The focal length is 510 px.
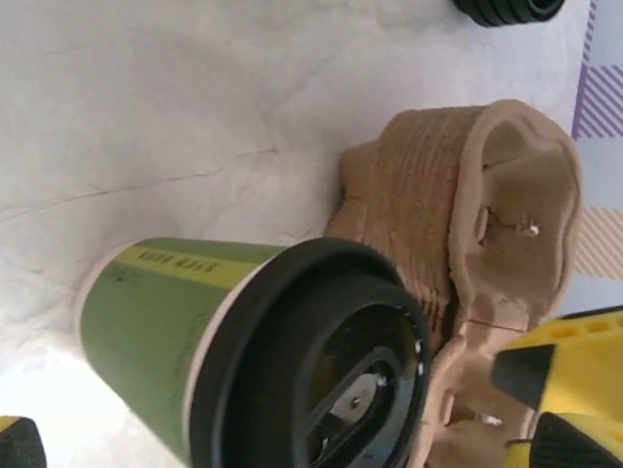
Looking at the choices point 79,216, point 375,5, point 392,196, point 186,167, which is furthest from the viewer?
point 375,5

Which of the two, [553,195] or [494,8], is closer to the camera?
[553,195]

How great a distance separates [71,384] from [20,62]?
0.12m

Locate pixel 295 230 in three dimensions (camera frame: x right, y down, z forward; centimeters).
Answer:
(-0.9, -0.2, 28.9)

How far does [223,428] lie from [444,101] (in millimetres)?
332

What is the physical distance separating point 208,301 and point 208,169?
114mm

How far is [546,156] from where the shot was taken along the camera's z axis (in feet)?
0.91

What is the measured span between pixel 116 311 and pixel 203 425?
0.07 metres

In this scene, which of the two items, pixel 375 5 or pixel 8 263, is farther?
pixel 375 5

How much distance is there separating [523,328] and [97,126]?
220 mm

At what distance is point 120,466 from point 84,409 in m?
0.04

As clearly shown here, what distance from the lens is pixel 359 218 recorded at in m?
0.26

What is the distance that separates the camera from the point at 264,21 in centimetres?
25.2

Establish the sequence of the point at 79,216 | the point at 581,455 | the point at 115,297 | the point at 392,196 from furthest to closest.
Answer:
the point at 392,196
the point at 79,216
the point at 115,297
the point at 581,455

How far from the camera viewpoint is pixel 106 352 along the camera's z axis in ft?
0.56

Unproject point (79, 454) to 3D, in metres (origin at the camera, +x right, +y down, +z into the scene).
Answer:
(-0.098, 0.093, 0.207)

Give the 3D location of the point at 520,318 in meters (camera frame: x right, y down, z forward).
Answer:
(0.104, 0.042, 0.260)

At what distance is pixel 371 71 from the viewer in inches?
12.61

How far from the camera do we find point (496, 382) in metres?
0.20

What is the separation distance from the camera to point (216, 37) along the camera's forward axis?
0.23m

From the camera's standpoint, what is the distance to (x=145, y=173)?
214 millimetres

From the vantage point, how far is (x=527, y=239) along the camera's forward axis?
11.50 inches

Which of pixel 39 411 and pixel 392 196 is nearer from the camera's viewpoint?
pixel 39 411
